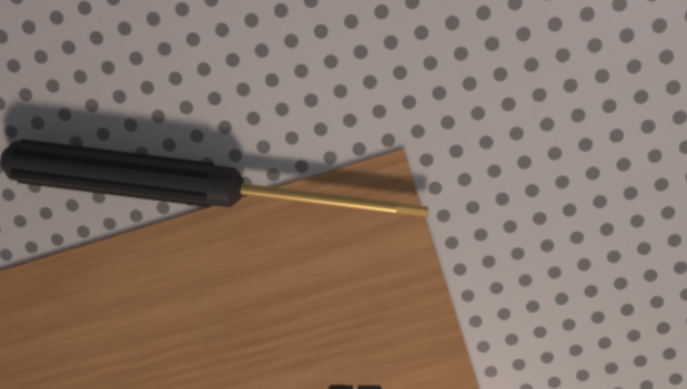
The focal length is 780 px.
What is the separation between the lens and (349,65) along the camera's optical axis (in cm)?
24.3

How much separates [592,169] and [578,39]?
0.041 meters

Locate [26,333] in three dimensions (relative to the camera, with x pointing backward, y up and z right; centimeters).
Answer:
(-27.4, -4.9, -11.1)

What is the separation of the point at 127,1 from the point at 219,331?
4.49 inches

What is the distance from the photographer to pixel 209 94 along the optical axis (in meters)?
0.248

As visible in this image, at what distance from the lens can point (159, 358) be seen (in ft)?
0.899

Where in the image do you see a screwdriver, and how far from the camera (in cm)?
(158,177), 24.3 cm

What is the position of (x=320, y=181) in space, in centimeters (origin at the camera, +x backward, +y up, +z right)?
(-25.2, 0.4, -0.8)

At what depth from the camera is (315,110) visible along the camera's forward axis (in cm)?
24.7

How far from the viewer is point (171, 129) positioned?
0.826 feet

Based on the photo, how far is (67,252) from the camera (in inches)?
10.42

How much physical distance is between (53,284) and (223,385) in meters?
0.068

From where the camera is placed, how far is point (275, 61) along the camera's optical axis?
0.243 metres

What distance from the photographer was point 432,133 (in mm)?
247
